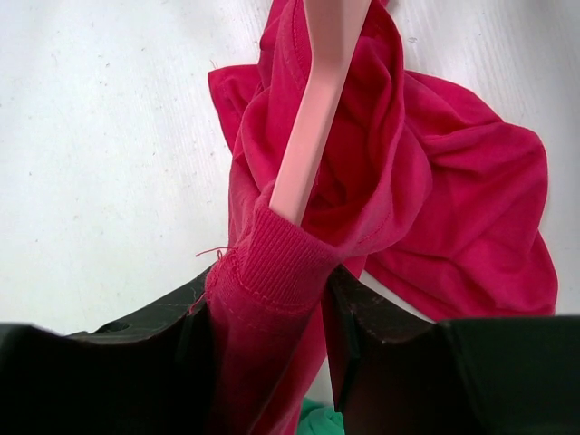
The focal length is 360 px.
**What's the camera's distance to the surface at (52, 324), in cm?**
roughly 40.9 cm

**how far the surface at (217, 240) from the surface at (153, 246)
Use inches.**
roughly 2.9 in

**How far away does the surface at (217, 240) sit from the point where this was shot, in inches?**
roughly 13.3 in

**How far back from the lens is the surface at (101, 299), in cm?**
roughly 38.4 cm

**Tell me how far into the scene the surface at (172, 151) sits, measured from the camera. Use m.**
roughly 0.341 m

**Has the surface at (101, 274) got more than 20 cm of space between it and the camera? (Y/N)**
Y

